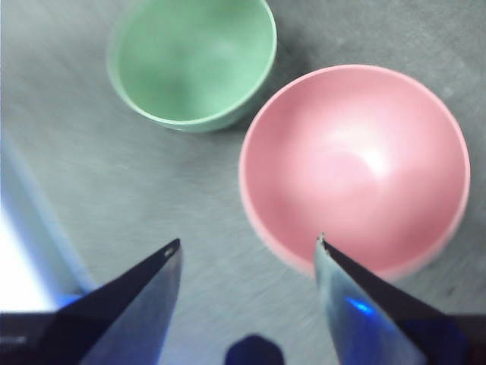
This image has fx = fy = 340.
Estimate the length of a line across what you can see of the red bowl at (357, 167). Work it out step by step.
Real span ≈ 15.6 cm
Opposite edges: (239, 165), (469, 177)
Span in the image = √((469 - 239)² + (177 - 165)²) = 230 px
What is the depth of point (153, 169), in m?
0.348
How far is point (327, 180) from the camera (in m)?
0.312
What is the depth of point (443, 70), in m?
0.330
